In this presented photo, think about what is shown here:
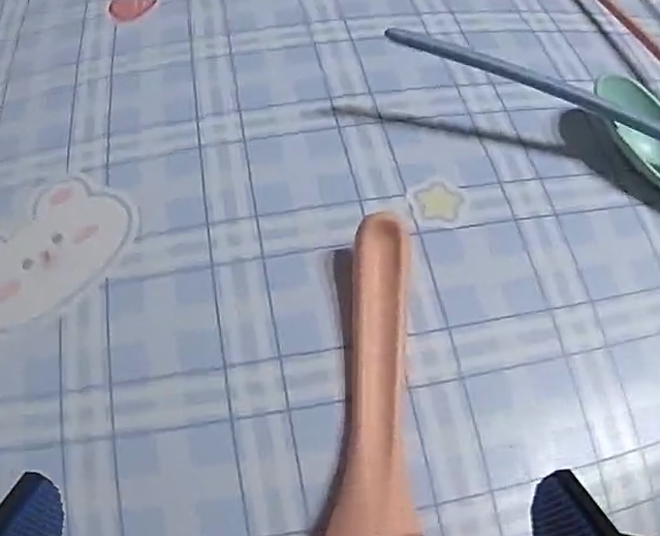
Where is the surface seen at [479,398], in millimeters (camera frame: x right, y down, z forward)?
(44, 37, 167)

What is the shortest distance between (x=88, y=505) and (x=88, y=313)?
6.1 cm

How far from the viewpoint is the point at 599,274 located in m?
0.190

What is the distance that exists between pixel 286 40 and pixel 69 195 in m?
0.112

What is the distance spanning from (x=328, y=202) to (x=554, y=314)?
8.3 cm

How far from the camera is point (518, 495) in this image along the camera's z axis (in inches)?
6.03

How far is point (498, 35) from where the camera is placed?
9.88 inches

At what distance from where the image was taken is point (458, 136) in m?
0.218

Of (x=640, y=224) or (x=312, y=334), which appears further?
(x=640, y=224)

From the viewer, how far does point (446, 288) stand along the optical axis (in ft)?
0.608

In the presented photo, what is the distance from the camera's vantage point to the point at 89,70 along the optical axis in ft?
0.773

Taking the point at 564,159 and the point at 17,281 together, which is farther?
the point at 564,159

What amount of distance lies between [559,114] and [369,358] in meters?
0.135

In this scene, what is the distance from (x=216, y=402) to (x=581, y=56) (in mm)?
218

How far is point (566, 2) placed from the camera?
27.0cm

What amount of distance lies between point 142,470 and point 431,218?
12.1cm

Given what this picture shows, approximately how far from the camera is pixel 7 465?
15.3cm

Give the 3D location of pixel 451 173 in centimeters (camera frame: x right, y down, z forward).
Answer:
(4.3, -3.4, 20.8)

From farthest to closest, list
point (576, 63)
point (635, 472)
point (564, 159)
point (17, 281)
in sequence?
point (576, 63), point (564, 159), point (17, 281), point (635, 472)

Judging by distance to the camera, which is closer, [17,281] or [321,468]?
[321,468]

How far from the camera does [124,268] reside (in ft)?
0.613

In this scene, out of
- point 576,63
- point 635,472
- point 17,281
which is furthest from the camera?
point 576,63

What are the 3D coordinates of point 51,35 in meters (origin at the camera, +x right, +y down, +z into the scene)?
(-0.131, -0.115, 0.251)
